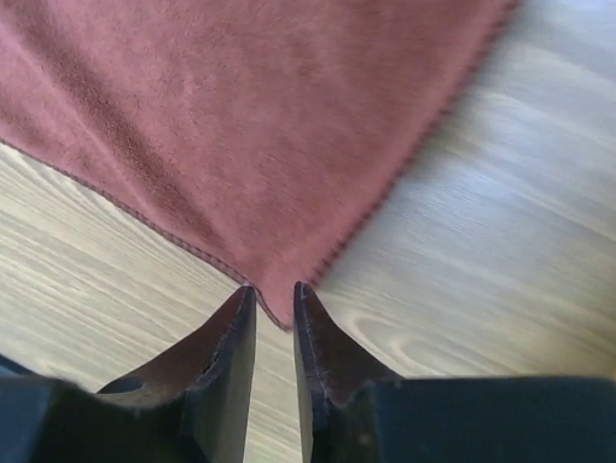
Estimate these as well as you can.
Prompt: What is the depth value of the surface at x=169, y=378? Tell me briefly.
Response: 7.6 cm, roughly.

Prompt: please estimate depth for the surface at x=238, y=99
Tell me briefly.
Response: 17.9 cm, roughly.

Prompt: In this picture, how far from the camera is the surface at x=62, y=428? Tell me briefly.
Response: Roughly 3.2 cm.

